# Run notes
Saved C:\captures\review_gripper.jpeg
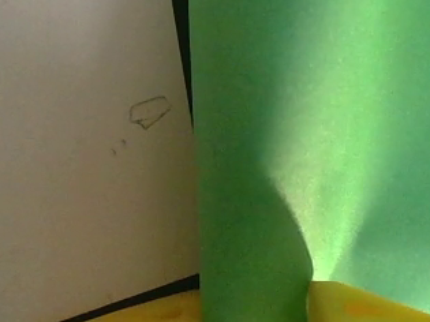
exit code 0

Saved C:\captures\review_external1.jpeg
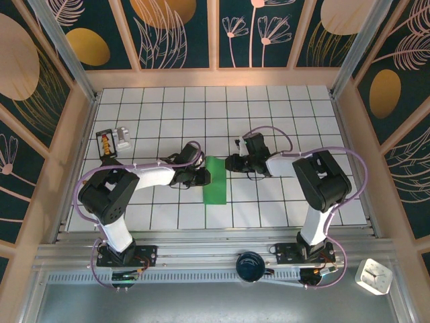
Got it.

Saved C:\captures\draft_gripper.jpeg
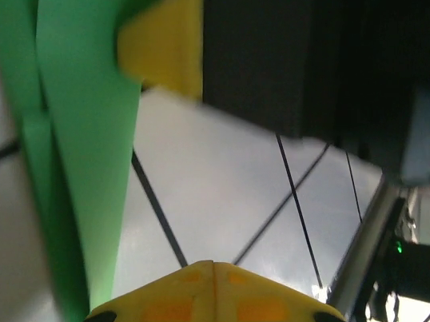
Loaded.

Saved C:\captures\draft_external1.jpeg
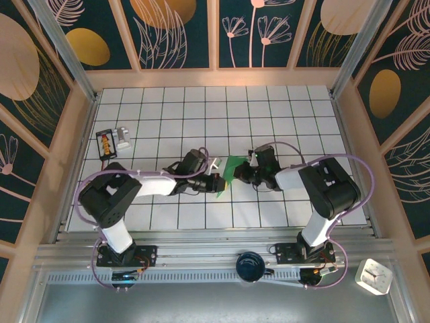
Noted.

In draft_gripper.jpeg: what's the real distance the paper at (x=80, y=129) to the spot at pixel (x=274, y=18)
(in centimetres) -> 7.0 cm.
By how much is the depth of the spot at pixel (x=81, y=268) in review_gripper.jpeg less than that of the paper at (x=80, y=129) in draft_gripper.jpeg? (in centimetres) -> 2.1 cm.
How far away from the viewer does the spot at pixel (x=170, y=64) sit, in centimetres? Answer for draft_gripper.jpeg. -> 9.7 cm.
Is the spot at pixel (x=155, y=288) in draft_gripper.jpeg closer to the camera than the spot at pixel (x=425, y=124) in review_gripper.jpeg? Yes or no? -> Yes.
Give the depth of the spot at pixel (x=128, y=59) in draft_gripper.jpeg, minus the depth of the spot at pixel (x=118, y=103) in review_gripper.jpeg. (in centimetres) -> 2.9 cm.
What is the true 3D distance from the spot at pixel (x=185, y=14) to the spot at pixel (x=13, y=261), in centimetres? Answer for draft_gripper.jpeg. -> 8.8 cm.
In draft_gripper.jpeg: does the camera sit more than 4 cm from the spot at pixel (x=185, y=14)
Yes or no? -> Yes.
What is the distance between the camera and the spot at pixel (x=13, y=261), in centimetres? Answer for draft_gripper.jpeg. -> 9.0 cm.
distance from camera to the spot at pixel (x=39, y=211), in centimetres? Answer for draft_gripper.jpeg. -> 9.5 cm.
